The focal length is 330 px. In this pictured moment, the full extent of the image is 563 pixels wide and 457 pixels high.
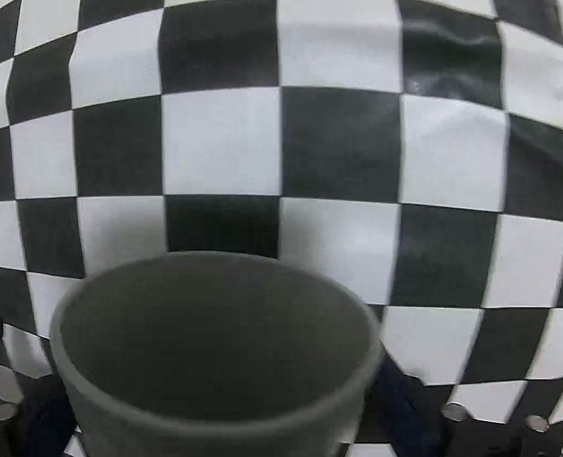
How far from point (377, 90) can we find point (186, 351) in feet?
0.380

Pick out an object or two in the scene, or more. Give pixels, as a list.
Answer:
- grey mug (214, 402)

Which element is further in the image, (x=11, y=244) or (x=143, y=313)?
(x=11, y=244)

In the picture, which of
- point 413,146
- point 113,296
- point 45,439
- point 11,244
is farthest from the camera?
point 11,244

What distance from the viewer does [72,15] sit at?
0.110m

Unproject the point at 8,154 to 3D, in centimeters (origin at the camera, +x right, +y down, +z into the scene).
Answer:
(-13.7, -4.1, 12.6)

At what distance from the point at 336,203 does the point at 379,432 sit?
121mm

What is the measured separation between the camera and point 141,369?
0.098 m

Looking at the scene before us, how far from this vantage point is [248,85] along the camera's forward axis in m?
0.115

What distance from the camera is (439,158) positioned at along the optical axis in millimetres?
116

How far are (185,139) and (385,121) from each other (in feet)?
0.248

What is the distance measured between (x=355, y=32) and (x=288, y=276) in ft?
0.303

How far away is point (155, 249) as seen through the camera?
132mm

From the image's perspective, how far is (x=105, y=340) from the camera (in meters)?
0.086

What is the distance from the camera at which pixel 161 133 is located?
12.1 cm

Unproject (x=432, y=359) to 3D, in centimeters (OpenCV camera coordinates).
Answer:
(7.2, 5.8, 13.5)

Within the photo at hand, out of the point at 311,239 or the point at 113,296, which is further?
the point at 311,239

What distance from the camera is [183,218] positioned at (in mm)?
128
